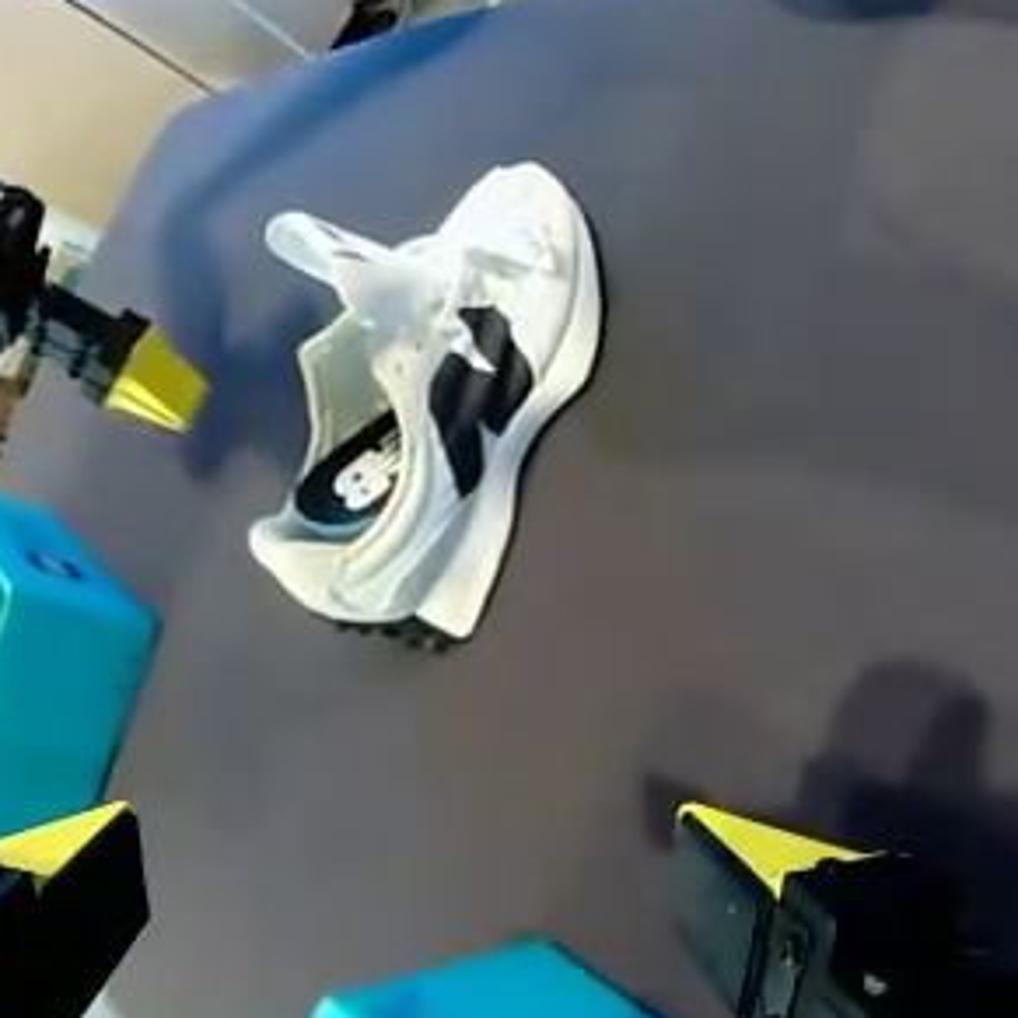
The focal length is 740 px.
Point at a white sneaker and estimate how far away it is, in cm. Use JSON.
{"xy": [467, 337], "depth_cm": 35.9}
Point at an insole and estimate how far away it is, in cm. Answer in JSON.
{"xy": [341, 495], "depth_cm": 37.2}
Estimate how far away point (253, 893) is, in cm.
45.2
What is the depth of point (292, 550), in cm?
34.6
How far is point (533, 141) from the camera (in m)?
0.475
